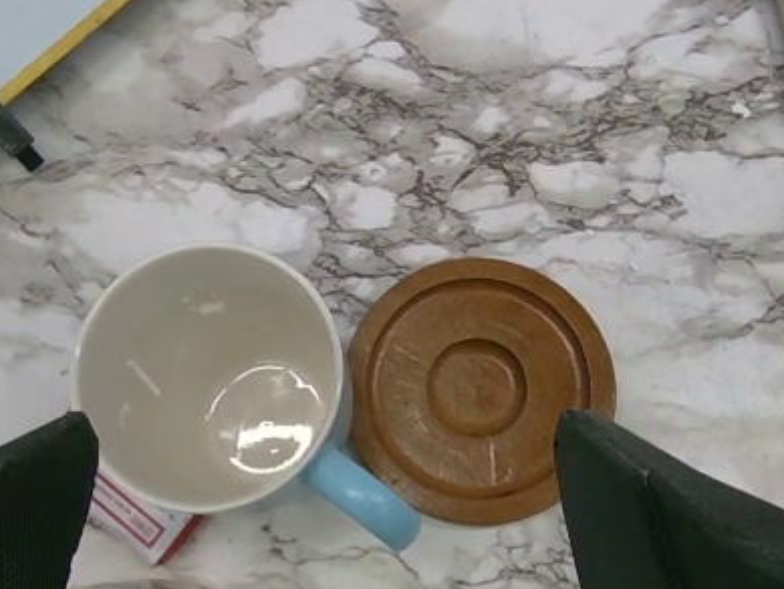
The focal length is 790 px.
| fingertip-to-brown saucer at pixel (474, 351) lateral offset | 2.1 in to the right |
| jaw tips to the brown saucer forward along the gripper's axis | 4.8 in |
